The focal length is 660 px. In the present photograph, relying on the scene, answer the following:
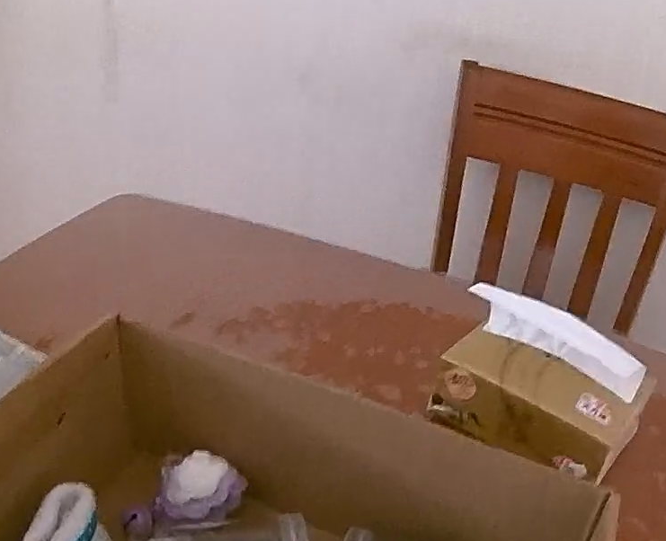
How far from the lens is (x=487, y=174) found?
1.067 meters

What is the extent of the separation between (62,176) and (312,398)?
1.461 metres

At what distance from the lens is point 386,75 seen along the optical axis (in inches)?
44.14

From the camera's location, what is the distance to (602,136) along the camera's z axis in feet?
3.144

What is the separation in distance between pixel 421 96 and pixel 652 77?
378 millimetres

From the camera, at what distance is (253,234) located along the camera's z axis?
27.79 inches

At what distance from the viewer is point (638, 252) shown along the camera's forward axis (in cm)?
100.1

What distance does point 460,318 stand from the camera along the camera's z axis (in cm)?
58.4

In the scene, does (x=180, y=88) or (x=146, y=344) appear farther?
(x=180, y=88)

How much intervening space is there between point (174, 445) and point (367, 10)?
2.949 ft

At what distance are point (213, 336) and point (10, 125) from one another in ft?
4.522

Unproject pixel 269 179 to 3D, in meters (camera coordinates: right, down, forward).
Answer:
(-0.127, -0.182, 1.313)

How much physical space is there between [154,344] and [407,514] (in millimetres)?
165

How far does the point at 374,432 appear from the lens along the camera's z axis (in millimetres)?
314

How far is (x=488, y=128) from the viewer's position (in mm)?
1020

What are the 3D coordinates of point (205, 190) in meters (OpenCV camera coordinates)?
(-0.269, -0.176, 1.396)

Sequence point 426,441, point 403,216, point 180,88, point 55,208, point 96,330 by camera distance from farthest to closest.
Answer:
1. point 55,208
2. point 180,88
3. point 403,216
4. point 96,330
5. point 426,441

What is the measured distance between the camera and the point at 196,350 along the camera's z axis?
347 millimetres

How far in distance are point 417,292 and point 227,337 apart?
0.184 meters

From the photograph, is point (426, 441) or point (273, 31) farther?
point (273, 31)

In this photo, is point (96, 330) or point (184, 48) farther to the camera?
point (184, 48)

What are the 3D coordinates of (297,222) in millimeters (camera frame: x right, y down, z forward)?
(-69, -96, 1322)

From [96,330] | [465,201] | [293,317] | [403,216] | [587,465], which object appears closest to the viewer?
[96,330]
